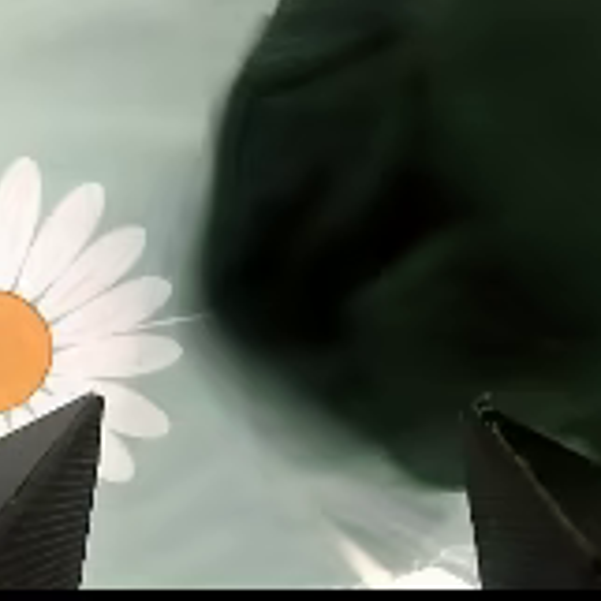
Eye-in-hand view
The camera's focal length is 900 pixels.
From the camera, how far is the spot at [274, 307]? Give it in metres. 0.310 m.
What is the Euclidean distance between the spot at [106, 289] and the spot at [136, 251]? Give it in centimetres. 1.5 cm.
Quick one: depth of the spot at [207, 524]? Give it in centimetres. 30.5 cm.
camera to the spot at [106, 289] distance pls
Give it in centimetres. 28.5 cm.
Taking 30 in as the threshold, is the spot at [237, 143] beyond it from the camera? Nope.
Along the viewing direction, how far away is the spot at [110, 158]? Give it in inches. 11.1 in.
